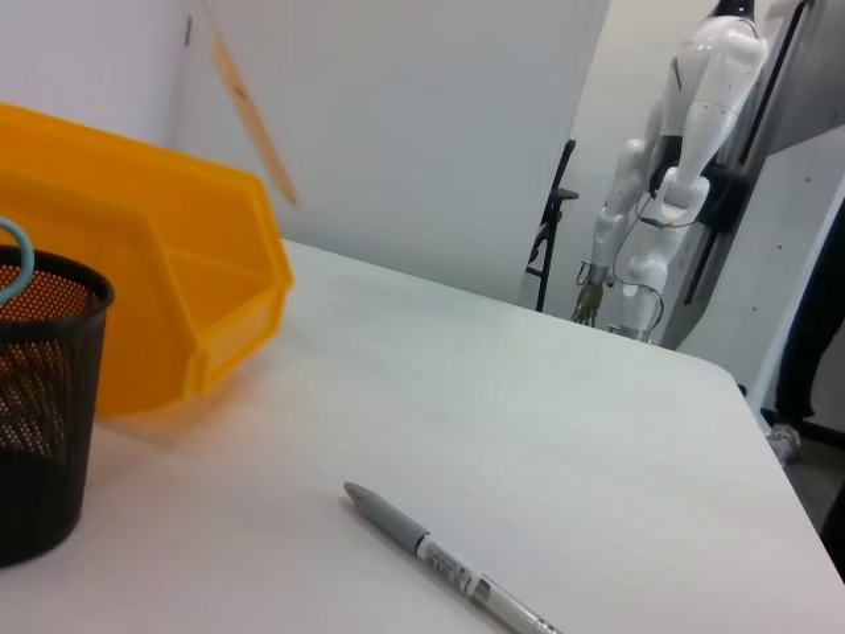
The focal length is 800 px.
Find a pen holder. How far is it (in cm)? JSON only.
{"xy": [40, 411], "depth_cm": 29.7}
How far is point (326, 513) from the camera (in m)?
0.398
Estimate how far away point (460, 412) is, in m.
0.545
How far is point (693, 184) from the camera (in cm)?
180.4
